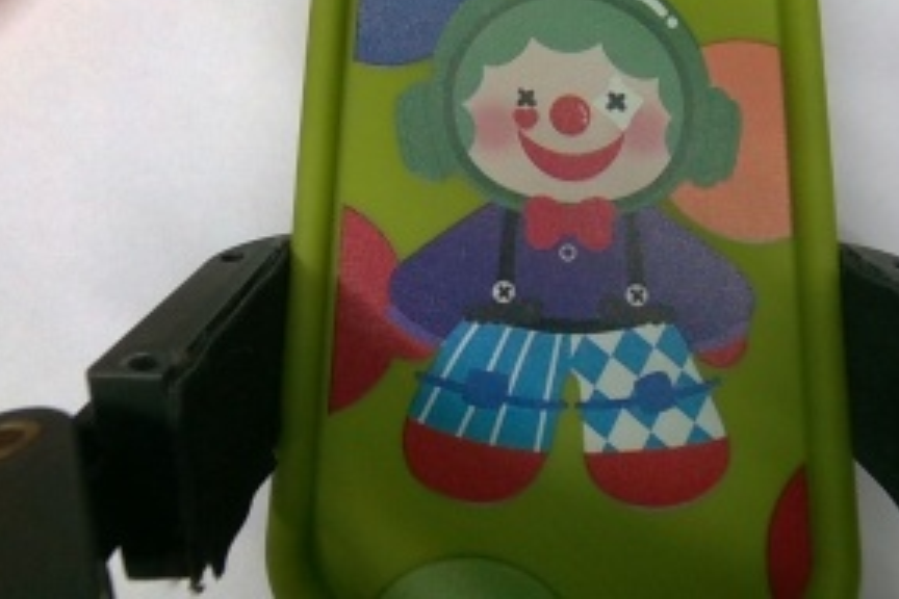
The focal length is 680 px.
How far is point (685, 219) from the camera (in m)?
0.075
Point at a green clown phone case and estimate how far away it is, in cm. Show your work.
Pixel: (563, 210)
Endpoints: (294, 224), (831, 224)
Span in pixels = 831 - 294 = 537 px
Actual span: about 5.9 cm
Depth = focal length * actual span / span in pixels = 680 * 5.9 / 537 = 7.5 cm
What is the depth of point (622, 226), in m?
0.074
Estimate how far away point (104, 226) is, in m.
0.113
